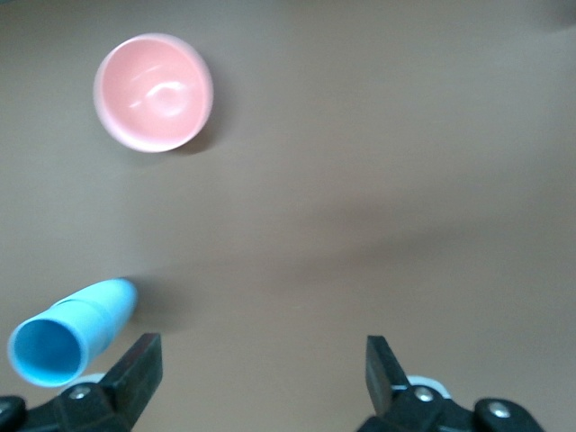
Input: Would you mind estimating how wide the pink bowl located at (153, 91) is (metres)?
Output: Something like 0.144 m.
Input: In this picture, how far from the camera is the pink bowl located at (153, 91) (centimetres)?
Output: It's about 45.9 cm away.
